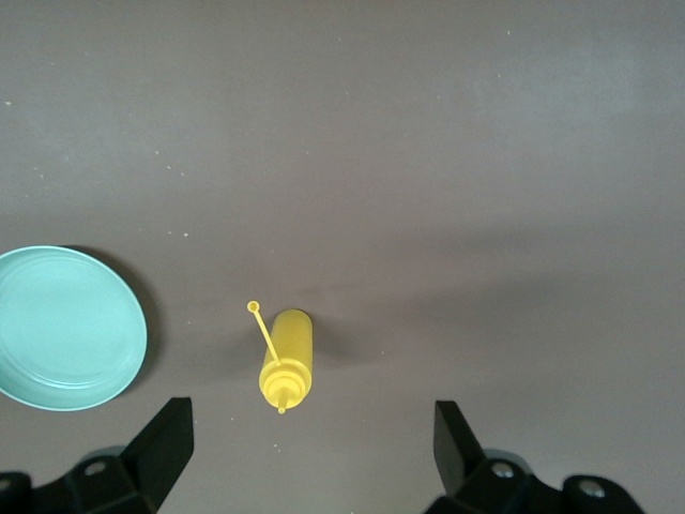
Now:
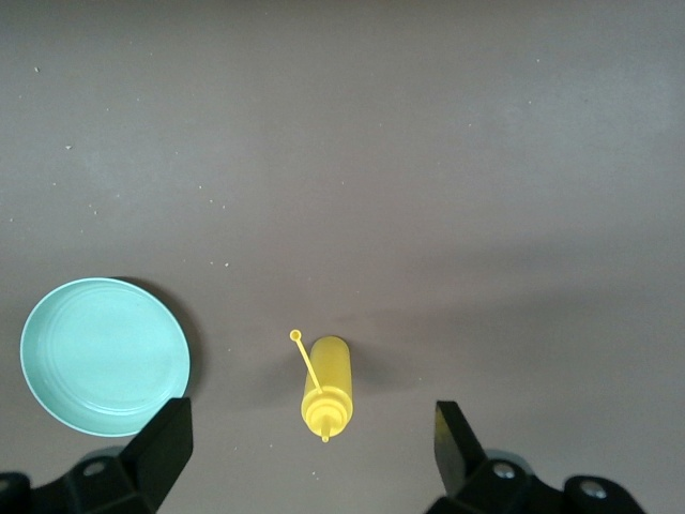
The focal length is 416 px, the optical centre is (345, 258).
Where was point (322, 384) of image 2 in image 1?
[281, 357]
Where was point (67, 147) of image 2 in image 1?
[8, 103]
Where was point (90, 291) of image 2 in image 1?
[38, 260]
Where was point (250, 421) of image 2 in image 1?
[211, 394]
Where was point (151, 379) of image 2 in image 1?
[106, 352]
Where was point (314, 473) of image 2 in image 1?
[275, 446]
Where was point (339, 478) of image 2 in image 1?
[301, 449]
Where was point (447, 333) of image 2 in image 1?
[410, 308]
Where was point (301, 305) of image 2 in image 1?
[263, 278]
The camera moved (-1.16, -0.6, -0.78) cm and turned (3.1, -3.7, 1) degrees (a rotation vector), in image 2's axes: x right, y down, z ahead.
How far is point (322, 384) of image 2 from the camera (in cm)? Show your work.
Same point in image 1: (281, 357)
Lens distortion: small
Without the rotation = (281, 357) rotated by (-3.1, 3.7, -1) degrees = (309, 381)
Parallax in x = 309 - 322 = -13 px
Pixels from centre = 309 - 345 = -36 px
Depth = (focal length × move right - pixels from centre × move ahead) / parallax = (416 × (-1.16) - (-36) × (-0.78)) / (-13) = (-482.56 - 28.08) / (-13) = -510.64 / (-13) = 39.3 cm
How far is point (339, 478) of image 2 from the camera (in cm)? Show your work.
Same point in image 1: (301, 449)
Lens distortion: small
Without the rotation = (301, 449) rotated by (-3.1, 3.7, -1) degrees = (331, 477)
Parallax in x = 331 - 339 = -8 px, too small to triangulate
Estimated depth ≈ 54.1 cm
